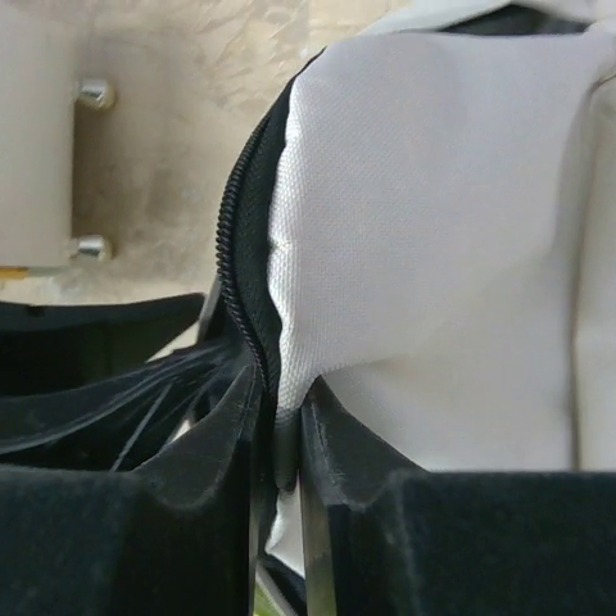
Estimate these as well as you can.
how far is the cream fabric at (581, 302) off the gripper centerline, left or right? [meters] Use a full sentence. Relative to the jaws, the side-to-side position of the cream fabric at (581, 302) is 0.130 m right.
In gripper-forward terms, how far away is the cream fabric at (581, 302) from the tips? [meters] Use a full sentence. Along the gripper's pointing direction, the cream fabric at (581, 302) lies ahead of the fingertips by 0.073 m.
